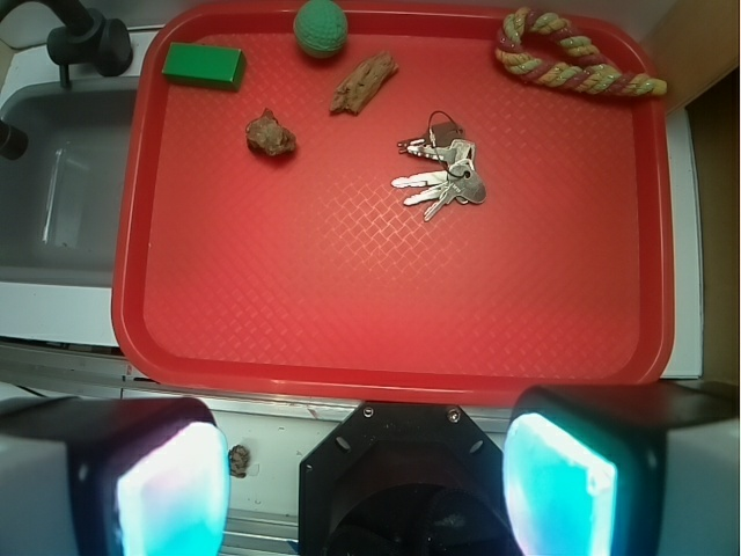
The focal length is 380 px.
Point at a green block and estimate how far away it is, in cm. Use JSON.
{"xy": [204, 65], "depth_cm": 29.2}
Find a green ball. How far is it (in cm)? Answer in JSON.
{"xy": [320, 26], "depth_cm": 26.9}
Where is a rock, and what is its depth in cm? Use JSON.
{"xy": [270, 136], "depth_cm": 27.1}
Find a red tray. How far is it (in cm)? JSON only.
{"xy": [347, 313], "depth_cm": 27.8}
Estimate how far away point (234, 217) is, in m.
0.291
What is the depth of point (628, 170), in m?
0.278
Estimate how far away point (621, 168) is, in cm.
27.9
